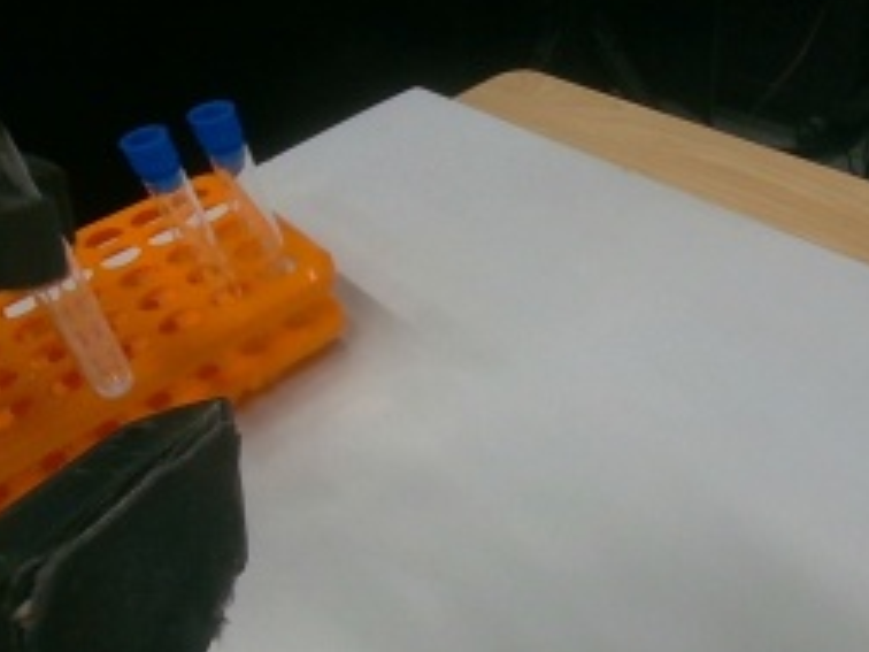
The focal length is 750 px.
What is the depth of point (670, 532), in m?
0.261
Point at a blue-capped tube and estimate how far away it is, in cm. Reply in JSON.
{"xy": [212, 119], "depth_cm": 26.5}
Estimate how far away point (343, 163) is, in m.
0.475
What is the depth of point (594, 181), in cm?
42.6
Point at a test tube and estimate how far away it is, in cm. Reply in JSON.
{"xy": [146, 150], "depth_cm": 25.4}
